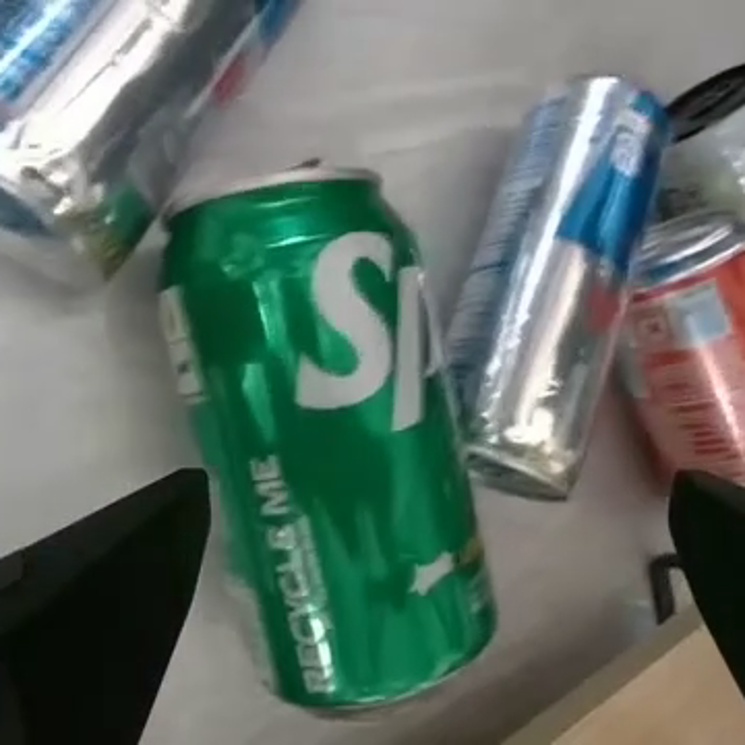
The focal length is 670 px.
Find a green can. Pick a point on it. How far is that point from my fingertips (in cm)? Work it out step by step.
Where the fingertips would meet: at (436, 495), depth ≈ 11.0 cm
Green can: at (325, 526), depth ≈ 13.7 cm
Forward = object depth − fingertip depth = 13.7 − 11.0 = 2.7 cm
Right of the fingertips ≈ -2.0 cm
Down from the fingertips ≈ 1.1 cm
Straight-line distance = √(forward² + right² + down²) = √(2.7² + (-2.0)² + 1.1²) = 3.5 cm
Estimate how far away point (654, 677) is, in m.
0.217
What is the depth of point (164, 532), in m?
0.088
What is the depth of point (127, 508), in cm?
8.8
